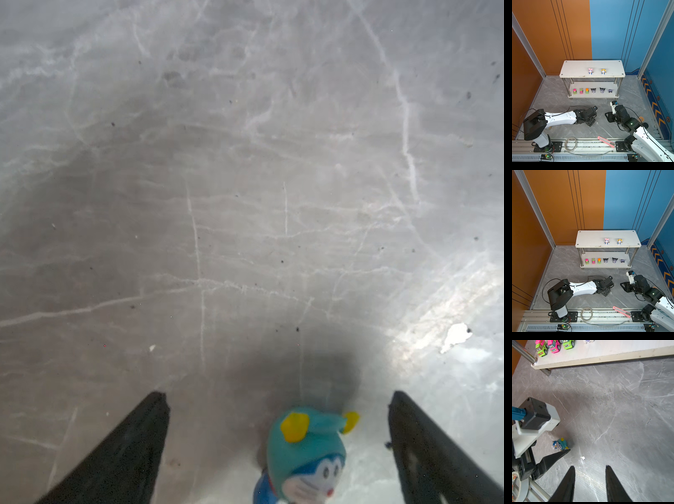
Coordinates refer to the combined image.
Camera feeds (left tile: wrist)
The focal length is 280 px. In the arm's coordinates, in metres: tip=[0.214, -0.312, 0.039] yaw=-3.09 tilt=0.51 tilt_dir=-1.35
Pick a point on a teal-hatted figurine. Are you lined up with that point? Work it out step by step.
Teal-hatted figurine: at (306, 454)
Going straight down, the gripper lands at: (285, 376)
Offset right in the picture ≈ 0.009 m
Offset up in the picture ≈ -0.012 m
Picture right, in the arm's axes = (cos(yaw), sin(yaw)) = (cos(-3.09), sin(-3.09)) = (-0.999, -0.052)
Picture up, in the arm's axes = (-sin(yaw), cos(yaw)) = (0.052, -0.999)
Move = offset right × picture right + offset up × picture up = 0.009 × (-0.999, -0.052) + (-0.012) × (0.052, -0.999) = (-0.010, 0.012) m
Goal = tip + move = (0.214, -0.312) + (-0.010, 0.012) = (0.204, -0.300) m
Distance to move = √((-0.010)² + 0.012²) = 0.016 m
Lined up (within 0.02 m)? 0.016 < 0.02, so yes
